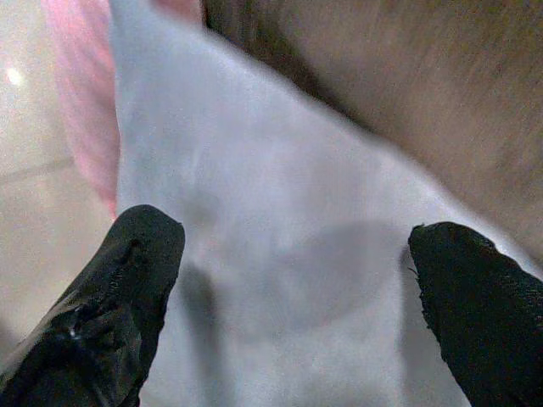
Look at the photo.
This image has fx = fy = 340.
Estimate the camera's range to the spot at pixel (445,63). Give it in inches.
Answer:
5
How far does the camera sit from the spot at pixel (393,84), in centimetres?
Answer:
14
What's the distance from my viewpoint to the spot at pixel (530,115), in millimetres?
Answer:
130
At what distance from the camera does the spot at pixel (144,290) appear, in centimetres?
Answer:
7
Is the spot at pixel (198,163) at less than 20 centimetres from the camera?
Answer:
Yes
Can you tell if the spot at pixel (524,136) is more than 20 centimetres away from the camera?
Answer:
No
